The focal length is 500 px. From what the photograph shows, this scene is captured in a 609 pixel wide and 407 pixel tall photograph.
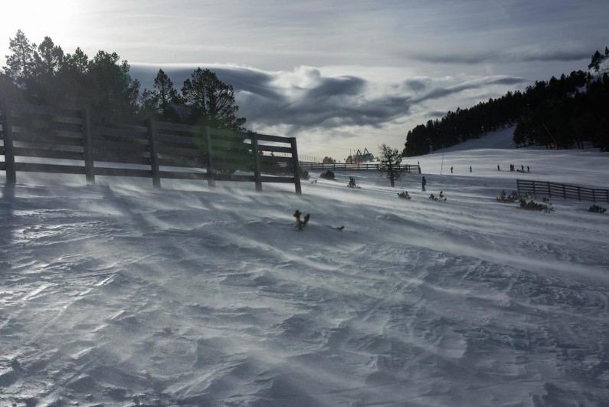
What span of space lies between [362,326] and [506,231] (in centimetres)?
714

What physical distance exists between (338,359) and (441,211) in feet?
33.8

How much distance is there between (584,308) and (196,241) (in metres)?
4.40

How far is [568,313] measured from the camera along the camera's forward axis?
5.00 metres

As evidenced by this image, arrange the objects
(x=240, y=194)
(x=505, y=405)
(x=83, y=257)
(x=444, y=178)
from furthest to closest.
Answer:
(x=444, y=178), (x=240, y=194), (x=83, y=257), (x=505, y=405)

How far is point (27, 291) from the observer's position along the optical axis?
13.4 ft

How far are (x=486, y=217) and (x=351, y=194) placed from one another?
5250 millimetres

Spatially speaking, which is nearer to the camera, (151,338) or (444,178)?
(151,338)

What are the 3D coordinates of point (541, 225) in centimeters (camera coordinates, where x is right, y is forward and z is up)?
(575, 1216, -54)

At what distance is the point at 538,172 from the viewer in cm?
6600

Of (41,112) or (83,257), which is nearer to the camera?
(83,257)

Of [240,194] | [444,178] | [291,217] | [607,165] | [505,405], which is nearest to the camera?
[505,405]

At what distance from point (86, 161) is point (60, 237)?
5398 millimetres

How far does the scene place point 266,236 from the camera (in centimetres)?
697

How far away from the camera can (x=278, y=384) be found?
10.4 feet

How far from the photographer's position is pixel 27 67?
4928 cm

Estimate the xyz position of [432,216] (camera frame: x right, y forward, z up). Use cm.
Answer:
(294, 1149, -30)

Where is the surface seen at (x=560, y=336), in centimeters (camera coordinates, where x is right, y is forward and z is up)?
(224, 438, -117)

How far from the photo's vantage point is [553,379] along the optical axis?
3.56 metres

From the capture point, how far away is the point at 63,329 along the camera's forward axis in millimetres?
3506

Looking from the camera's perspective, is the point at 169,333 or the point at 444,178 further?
the point at 444,178

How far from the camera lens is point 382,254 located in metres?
6.68

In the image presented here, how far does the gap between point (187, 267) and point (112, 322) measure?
4.88 ft
